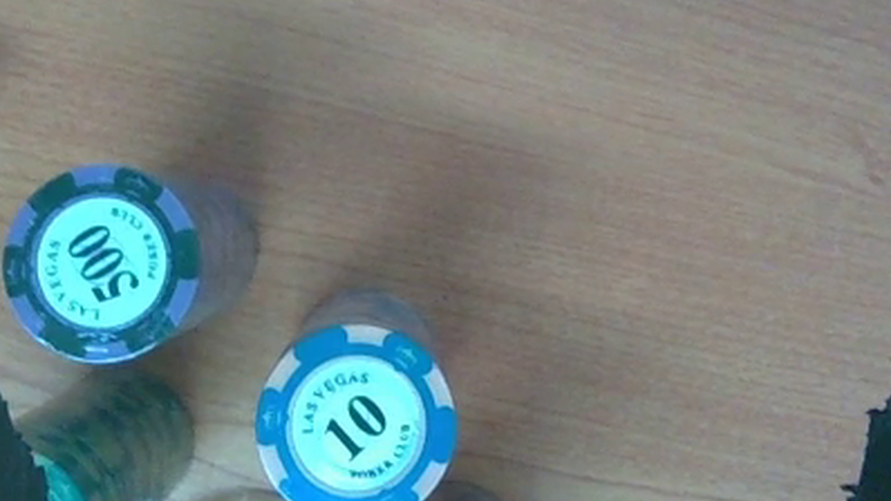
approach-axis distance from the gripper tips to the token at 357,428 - 6.0 cm
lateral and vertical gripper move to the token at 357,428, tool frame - Left by 1.7 cm / down by 5.9 cm
